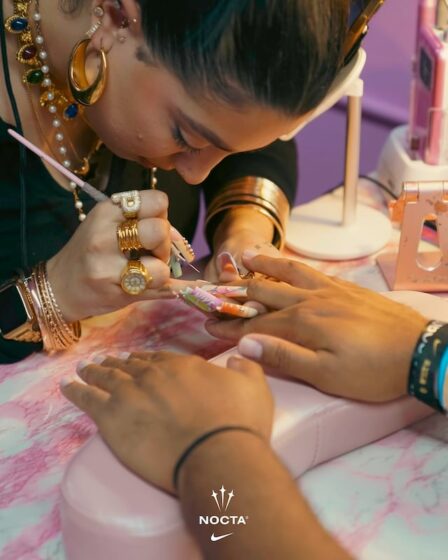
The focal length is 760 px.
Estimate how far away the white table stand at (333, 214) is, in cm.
108.9
